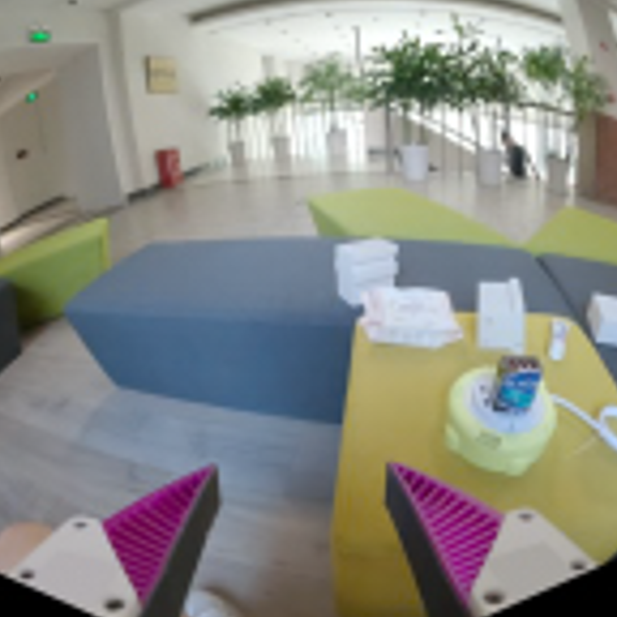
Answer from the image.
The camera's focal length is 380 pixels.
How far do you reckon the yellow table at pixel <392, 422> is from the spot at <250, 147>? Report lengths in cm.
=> 656.7 cm.
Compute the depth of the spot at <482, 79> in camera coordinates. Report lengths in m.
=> 3.214 m.
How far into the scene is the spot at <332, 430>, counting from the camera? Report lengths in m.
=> 0.943 m.
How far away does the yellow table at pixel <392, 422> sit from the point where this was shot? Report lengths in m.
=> 0.424 m.
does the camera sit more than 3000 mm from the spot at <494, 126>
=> Yes.
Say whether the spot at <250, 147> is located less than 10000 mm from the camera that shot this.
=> Yes.
